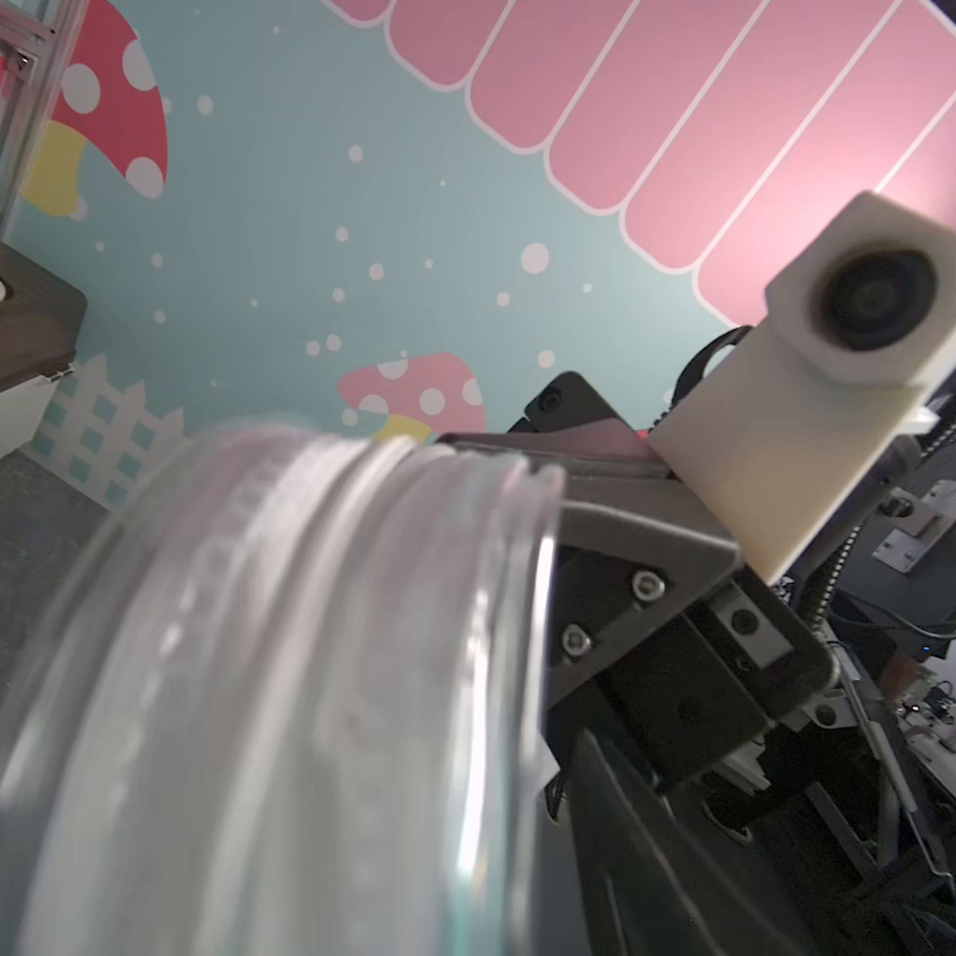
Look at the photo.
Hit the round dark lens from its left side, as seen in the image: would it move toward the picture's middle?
no
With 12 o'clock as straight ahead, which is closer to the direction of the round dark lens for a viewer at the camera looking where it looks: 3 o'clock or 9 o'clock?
3 o'clock
